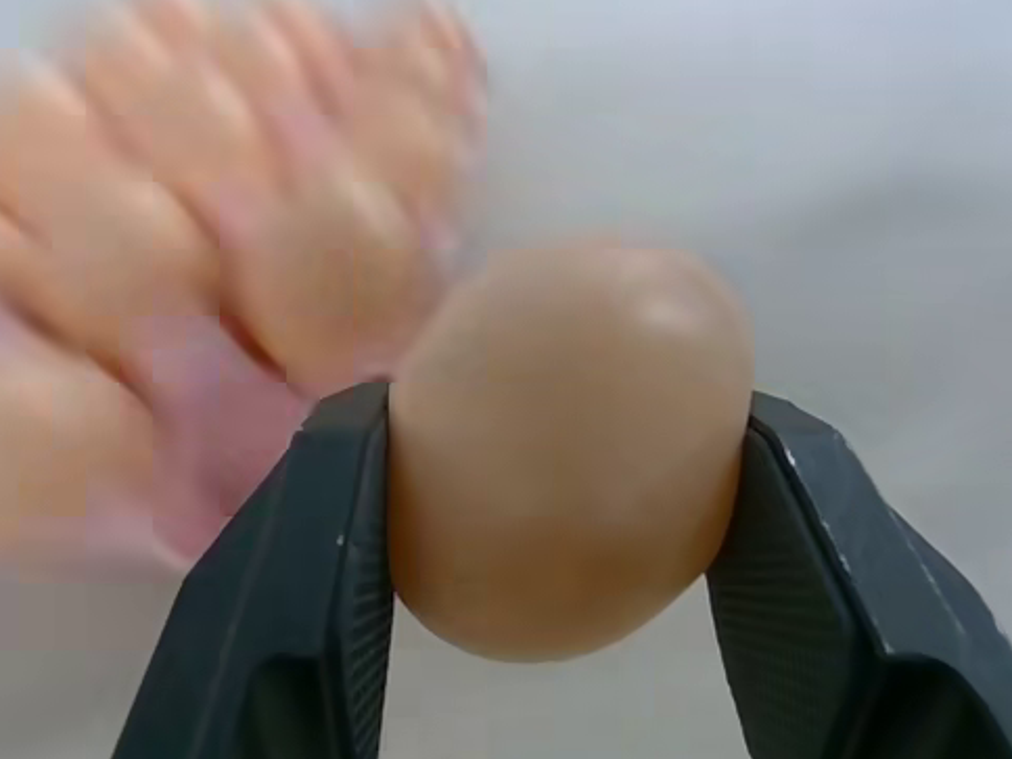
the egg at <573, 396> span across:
3.4cm
